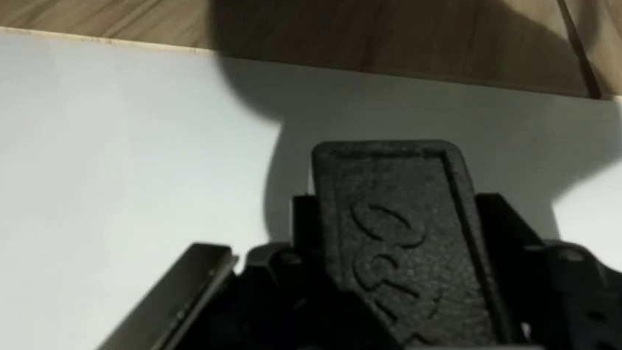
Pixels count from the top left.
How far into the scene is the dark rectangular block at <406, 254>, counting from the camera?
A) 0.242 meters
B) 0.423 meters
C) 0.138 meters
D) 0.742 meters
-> C
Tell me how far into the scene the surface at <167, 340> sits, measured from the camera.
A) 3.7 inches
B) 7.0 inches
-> A
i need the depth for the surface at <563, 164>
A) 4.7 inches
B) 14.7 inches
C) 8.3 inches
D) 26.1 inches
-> B
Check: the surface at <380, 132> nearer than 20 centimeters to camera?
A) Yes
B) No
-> B
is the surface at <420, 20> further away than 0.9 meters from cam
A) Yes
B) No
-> B
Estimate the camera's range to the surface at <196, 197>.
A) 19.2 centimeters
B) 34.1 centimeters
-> B
